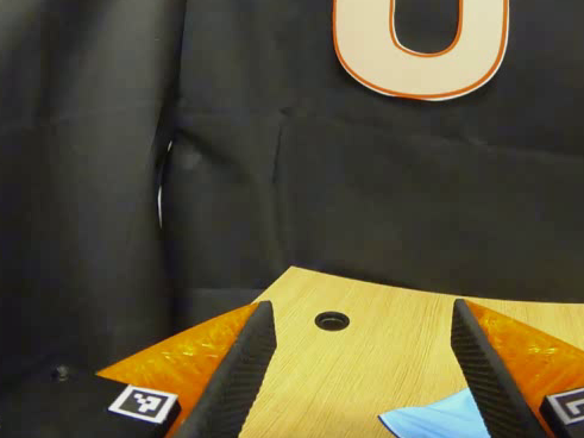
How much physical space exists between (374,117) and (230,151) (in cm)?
26.1

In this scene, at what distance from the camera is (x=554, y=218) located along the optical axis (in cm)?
49.5

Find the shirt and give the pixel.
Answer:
[447,433]

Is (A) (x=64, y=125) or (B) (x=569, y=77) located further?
(A) (x=64, y=125)

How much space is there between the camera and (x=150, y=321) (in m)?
0.660

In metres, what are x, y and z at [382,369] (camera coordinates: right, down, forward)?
(0.117, 0.254, 0.506)

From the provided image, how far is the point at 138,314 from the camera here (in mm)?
642

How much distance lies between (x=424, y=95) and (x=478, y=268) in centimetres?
35.3

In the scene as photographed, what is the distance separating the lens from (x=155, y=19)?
52.8cm

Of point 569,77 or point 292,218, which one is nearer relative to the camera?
point 569,77

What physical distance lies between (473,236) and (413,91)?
0.958 ft

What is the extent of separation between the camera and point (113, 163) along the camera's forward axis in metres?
0.550

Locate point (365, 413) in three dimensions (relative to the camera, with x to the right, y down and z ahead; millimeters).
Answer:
(77, 290, 428)

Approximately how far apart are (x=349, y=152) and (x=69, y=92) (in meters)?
0.470

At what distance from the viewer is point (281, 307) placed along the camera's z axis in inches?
26.22

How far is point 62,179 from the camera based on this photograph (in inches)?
19.59

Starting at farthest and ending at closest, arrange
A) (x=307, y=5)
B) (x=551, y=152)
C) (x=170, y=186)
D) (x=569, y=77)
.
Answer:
(x=170, y=186) → (x=307, y=5) → (x=551, y=152) → (x=569, y=77)

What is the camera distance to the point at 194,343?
0.128 meters
